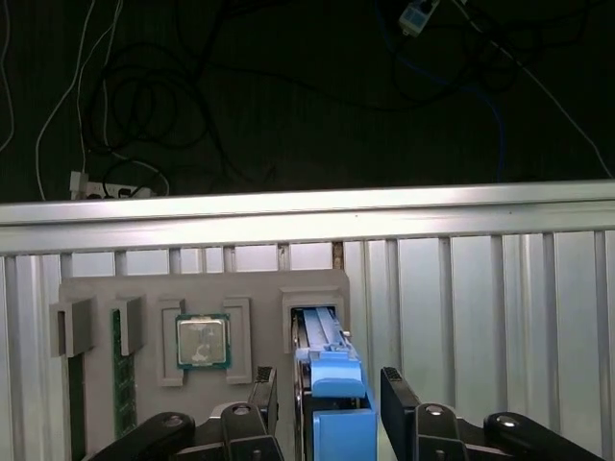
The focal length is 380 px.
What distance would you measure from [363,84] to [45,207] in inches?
40.08

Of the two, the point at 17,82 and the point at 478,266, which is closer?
the point at 478,266

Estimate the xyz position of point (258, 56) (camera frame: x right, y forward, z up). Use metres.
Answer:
(-0.146, 1.118, 0.531)

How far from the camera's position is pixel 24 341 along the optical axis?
0.906ft

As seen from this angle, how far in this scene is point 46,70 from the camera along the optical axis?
1122 mm

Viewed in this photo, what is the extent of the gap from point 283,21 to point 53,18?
0.69 metres

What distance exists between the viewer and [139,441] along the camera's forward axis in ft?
0.30

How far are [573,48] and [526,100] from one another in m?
0.21

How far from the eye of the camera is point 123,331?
0.25 m

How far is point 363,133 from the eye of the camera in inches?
44.40

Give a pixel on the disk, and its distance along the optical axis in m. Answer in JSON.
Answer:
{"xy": [333, 383], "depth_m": 0.117}

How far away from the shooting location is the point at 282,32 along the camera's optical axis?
3.666 feet

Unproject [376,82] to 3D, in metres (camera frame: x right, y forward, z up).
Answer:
(0.205, 1.127, 0.457)

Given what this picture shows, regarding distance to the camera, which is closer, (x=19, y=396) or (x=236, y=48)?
(x=19, y=396)

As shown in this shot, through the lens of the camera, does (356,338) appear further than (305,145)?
No

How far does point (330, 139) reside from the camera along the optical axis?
3.691 ft

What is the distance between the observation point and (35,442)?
0.28m

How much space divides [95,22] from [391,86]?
35.58 inches
